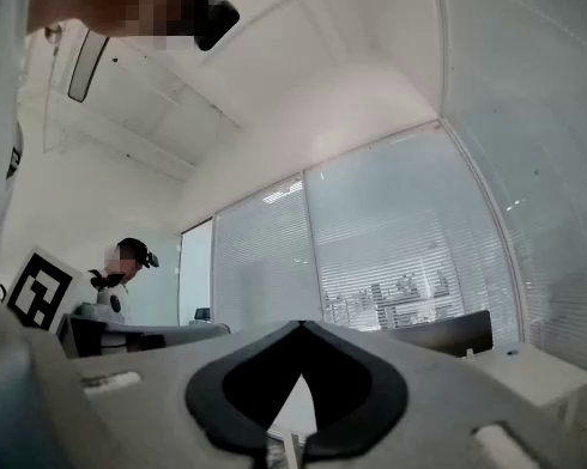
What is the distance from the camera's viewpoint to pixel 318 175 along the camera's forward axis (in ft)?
4.536

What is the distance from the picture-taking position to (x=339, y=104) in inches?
55.72

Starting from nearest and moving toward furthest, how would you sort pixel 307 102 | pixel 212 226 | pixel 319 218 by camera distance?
pixel 319 218 < pixel 307 102 < pixel 212 226

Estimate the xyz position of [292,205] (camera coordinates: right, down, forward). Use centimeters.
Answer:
(-0.6, -23.9, 145.4)

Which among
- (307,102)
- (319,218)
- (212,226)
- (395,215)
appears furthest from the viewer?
(212,226)

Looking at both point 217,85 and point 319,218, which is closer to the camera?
point 319,218

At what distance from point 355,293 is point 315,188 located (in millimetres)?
821

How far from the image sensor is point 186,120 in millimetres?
1903

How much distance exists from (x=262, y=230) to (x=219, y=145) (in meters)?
1.638

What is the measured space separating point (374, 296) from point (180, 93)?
278.7 centimetres

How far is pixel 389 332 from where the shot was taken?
2.861 feet

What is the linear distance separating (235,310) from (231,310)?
47mm

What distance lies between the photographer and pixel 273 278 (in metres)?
1.410

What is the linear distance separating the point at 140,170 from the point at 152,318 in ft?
6.831

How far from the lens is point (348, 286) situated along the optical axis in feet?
3.574

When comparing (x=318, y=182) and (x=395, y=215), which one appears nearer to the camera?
(x=395, y=215)

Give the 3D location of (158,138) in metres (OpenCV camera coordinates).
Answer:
(-1.872, -1.305, 1.990)

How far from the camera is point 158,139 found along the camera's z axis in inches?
78.85

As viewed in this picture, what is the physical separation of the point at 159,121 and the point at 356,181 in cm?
251.4

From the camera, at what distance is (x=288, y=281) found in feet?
4.383

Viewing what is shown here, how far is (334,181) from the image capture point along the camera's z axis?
1293 millimetres

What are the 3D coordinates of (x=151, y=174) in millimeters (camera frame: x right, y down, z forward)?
(-2183, -904, 2301)
